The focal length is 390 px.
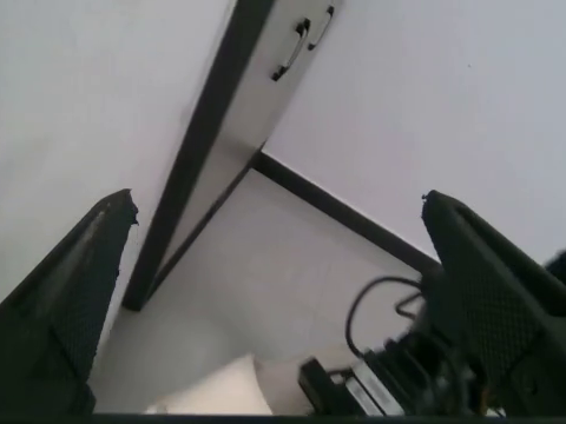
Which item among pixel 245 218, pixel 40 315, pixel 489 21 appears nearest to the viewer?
pixel 40 315

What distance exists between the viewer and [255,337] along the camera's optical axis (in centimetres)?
82.4

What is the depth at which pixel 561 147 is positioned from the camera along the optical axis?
921 millimetres

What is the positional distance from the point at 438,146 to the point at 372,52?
281 millimetres

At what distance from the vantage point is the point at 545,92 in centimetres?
86.8

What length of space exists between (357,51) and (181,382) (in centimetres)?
79.2

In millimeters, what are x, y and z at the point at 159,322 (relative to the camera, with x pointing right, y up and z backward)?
(-242, -215, -729)

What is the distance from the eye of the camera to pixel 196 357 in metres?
0.727

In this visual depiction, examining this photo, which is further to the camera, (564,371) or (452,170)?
(452,170)

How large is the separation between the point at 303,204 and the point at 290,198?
0.047 metres

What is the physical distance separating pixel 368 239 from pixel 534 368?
1.116 meters

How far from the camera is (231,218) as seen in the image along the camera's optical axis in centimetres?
101.2

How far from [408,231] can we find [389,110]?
363 millimetres

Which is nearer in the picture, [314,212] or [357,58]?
[357,58]

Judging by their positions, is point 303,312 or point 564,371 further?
point 303,312

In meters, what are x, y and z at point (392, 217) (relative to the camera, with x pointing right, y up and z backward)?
(0.302, -0.015, -1.113)

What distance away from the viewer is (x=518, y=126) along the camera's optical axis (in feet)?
3.005

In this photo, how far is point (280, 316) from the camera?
89.8cm

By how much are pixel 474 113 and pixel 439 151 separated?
0.370 ft

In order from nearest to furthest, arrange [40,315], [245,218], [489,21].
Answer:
[40,315] → [489,21] → [245,218]

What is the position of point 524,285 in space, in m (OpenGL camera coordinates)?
(0.054, -0.017, -0.090)

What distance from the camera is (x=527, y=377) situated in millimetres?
83

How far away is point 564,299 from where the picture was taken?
3.37 inches
